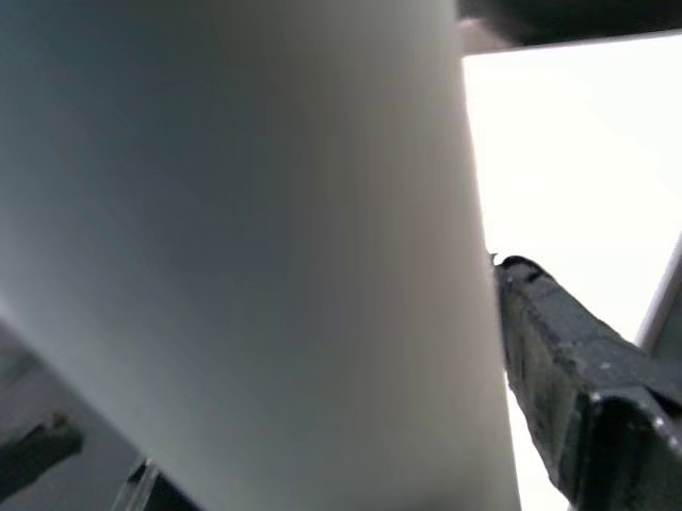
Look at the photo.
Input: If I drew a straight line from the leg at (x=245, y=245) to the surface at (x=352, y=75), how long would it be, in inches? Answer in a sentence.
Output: The surface at (x=352, y=75) lies at a distance from the leg at (x=245, y=245) of about 0.8 inches.
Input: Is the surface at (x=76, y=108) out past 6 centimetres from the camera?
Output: No.
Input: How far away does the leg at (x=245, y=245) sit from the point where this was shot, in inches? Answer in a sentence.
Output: The leg at (x=245, y=245) appears at a camera distance of 1.6 inches.
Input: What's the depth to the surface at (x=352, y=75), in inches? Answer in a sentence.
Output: From the viewpoint of this photo, the surface at (x=352, y=75) is 1.7 inches away.
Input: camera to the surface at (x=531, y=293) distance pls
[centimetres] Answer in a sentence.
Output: The range from the camera to the surface at (x=531, y=293) is 7.4 centimetres.
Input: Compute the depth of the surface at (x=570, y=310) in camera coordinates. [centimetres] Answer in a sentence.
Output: The estimated depth of the surface at (x=570, y=310) from the camera is 6.9 centimetres.
